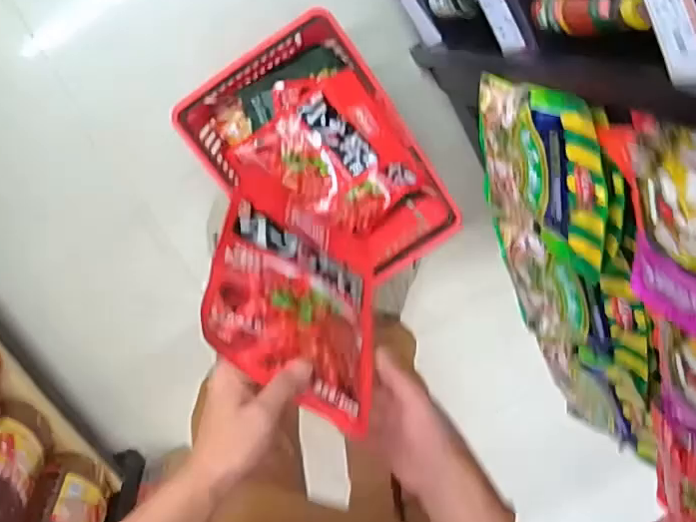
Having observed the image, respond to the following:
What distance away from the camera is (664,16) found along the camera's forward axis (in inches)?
13.66

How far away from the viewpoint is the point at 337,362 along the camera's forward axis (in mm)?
515

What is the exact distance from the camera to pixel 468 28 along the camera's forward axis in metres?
0.87

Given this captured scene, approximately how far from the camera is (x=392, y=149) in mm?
1013

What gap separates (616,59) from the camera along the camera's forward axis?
0.55 m

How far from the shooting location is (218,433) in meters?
0.45
